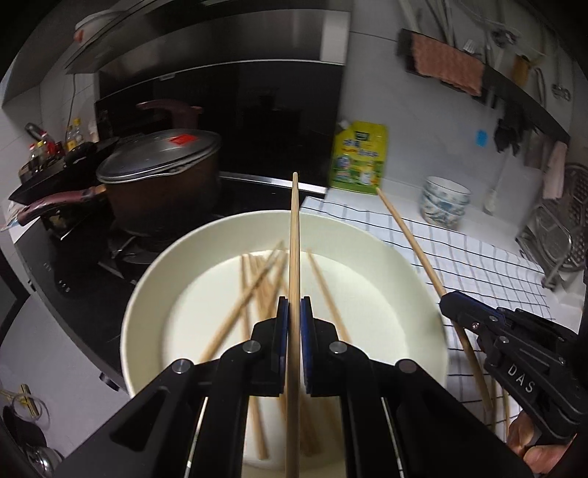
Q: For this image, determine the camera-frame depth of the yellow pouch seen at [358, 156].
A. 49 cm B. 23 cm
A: A
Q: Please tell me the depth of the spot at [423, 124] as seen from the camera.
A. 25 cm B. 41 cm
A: B
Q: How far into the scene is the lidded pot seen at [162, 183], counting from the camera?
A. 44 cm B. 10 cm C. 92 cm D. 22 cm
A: D
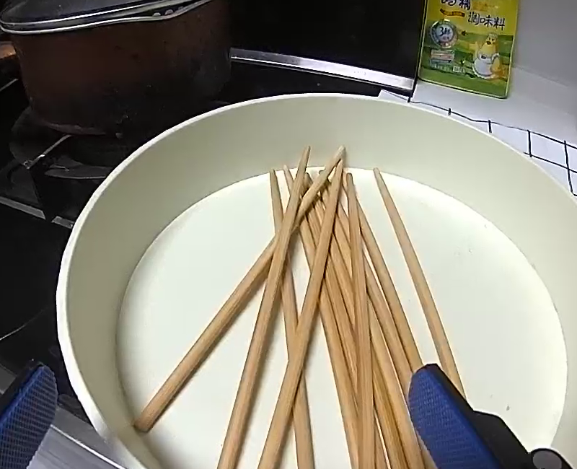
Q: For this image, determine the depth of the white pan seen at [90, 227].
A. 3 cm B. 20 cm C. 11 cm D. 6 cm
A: B
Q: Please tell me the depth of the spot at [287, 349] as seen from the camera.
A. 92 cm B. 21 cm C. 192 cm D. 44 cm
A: B
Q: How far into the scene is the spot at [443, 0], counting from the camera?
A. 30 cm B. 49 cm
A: B
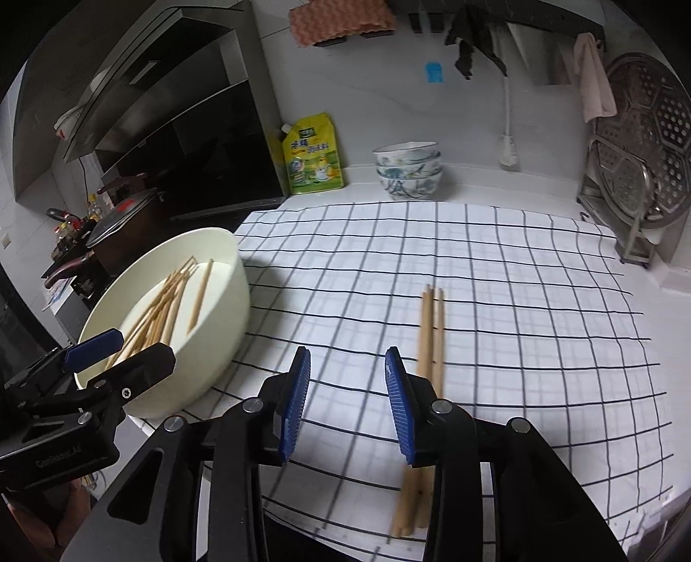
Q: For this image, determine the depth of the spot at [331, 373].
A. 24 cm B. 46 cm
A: A
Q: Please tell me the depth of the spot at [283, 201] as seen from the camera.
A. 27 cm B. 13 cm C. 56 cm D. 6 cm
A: C
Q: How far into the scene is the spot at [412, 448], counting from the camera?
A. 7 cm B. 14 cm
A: A
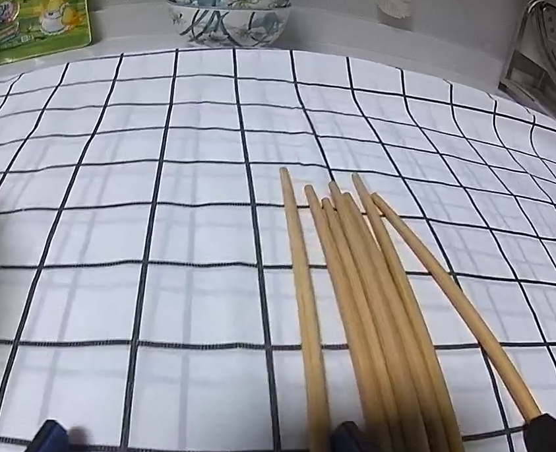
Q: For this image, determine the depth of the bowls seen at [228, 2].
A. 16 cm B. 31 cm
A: B
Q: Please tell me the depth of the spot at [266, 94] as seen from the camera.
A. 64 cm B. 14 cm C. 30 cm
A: C
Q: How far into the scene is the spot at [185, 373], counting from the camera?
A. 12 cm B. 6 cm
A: A
